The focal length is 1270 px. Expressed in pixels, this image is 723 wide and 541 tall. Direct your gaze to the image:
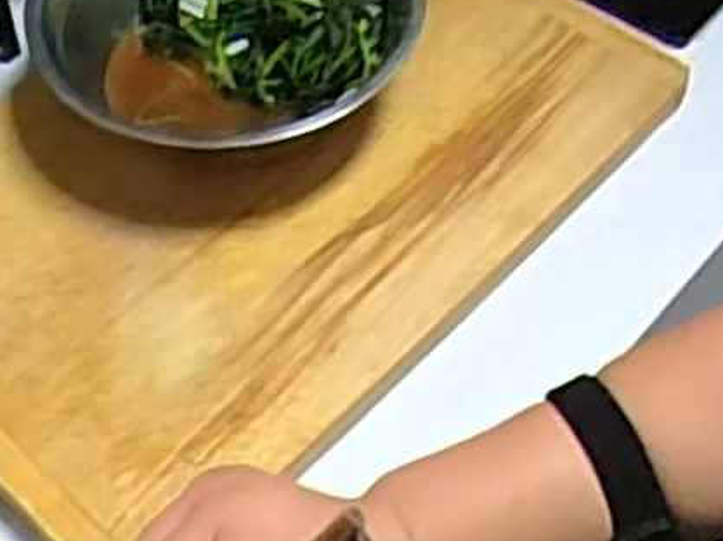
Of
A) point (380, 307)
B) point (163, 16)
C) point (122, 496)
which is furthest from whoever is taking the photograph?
point (163, 16)

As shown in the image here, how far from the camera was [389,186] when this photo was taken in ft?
2.480

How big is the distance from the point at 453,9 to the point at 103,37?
9.11 inches

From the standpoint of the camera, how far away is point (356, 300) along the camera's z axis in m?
0.711

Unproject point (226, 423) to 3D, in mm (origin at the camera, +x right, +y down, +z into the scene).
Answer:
(-70, 79, 655)

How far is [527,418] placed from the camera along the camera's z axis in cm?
49.7

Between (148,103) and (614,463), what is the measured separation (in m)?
0.409

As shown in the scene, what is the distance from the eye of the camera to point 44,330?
695 millimetres

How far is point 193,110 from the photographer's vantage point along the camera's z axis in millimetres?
768

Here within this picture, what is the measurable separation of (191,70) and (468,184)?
0.191 meters

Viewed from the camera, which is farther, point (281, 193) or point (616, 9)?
point (616, 9)

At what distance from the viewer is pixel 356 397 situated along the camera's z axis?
669 mm

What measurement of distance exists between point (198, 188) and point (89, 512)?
0.751 feet

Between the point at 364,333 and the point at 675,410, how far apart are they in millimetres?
249

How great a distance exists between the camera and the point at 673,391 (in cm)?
48.0

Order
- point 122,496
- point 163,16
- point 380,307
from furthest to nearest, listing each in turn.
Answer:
point 163,16 → point 380,307 → point 122,496

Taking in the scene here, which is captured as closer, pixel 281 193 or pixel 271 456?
pixel 271 456

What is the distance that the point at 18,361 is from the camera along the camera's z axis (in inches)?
26.85

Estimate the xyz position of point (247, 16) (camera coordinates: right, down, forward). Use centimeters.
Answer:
(-7.2, -15.9, 78.4)

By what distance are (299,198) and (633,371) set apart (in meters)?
0.309

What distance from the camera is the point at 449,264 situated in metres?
0.722

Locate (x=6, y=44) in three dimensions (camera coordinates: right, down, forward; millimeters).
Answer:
(-244, -156, 850)
